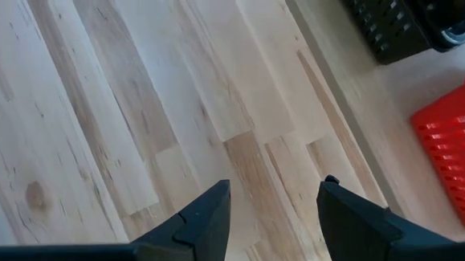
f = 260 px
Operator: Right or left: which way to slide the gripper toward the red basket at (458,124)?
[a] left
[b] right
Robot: b
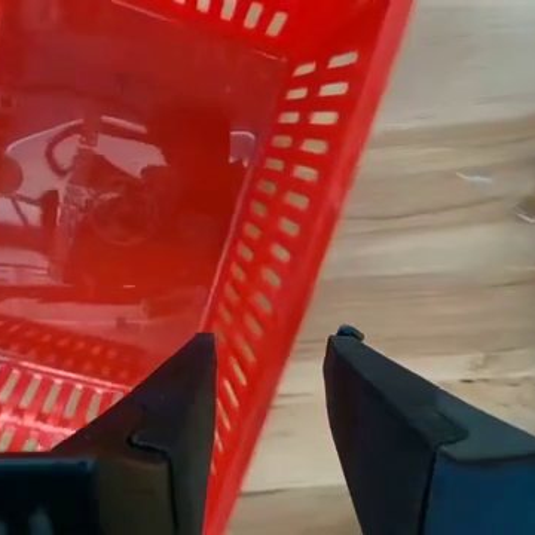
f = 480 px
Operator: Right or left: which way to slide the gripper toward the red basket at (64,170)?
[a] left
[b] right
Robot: a
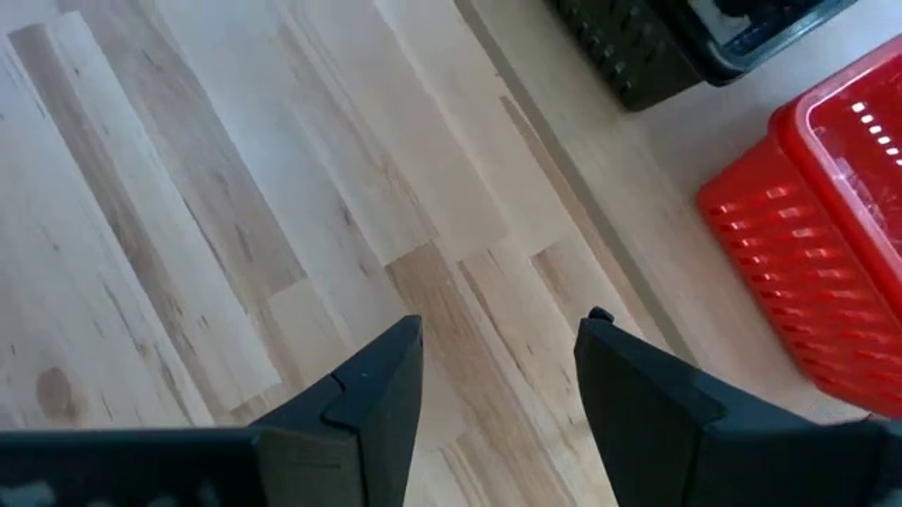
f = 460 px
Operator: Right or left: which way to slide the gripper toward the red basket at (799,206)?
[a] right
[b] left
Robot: a
